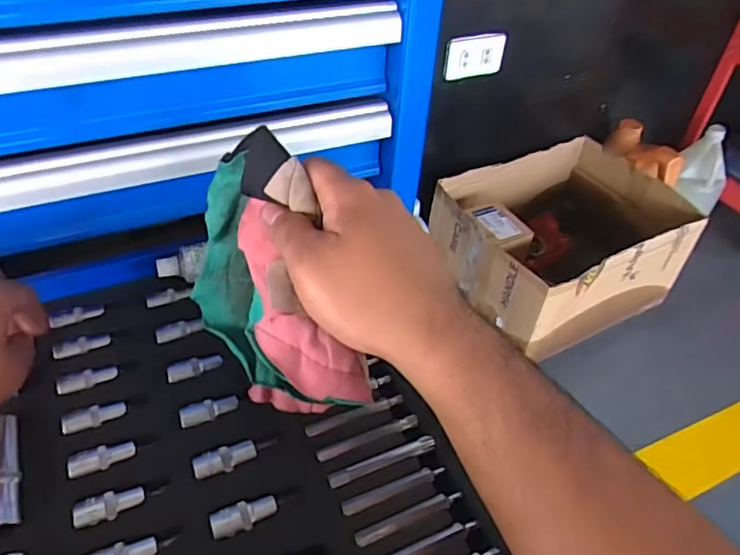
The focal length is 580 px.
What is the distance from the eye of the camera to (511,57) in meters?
1.12

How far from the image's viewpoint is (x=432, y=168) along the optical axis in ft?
3.87

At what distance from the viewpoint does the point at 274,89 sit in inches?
18.58

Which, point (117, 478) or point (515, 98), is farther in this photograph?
point (515, 98)

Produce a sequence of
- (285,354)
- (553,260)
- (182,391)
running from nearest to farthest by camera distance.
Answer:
(285,354) → (182,391) → (553,260)

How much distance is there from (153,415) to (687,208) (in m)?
1.11

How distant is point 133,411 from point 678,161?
121.5 cm

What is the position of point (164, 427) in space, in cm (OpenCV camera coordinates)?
(-13.3, 9.8, 37.8)

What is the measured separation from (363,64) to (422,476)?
0.32 metres

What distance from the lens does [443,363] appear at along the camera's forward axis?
0.26 meters

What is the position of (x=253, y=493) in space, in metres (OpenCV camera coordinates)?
(-0.069, 0.128, 0.347)

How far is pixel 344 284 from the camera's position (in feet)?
0.91

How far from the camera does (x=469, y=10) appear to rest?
1.09m

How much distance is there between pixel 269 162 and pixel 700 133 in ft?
4.90

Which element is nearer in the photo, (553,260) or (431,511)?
(431,511)

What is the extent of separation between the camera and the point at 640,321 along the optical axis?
4.279 feet

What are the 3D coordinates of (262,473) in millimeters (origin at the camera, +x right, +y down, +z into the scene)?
(-66, 120, 356)

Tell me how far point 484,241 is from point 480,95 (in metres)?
0.30

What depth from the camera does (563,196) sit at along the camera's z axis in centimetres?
139.8

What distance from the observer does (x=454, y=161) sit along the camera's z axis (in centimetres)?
118.2

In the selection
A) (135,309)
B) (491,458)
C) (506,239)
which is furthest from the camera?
(506,239)

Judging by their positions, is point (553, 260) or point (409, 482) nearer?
point (409, 482)

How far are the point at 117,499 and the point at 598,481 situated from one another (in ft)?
0.87
